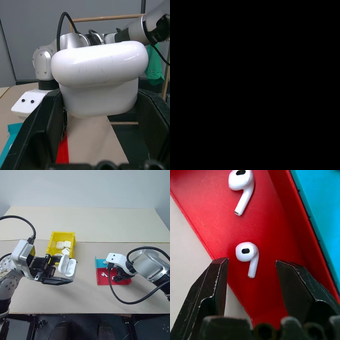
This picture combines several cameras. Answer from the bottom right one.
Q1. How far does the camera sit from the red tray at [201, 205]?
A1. Around 10.3 centimeters

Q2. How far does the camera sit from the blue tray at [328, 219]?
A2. Around 9.7 centimeters

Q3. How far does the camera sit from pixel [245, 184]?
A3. Around 9.3 centimeters

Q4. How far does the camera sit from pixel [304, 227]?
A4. Around 8.1 centimeters

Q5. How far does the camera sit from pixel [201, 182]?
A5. Around 9.9 centimeters

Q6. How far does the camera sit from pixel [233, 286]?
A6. Around 11.1 centimeters

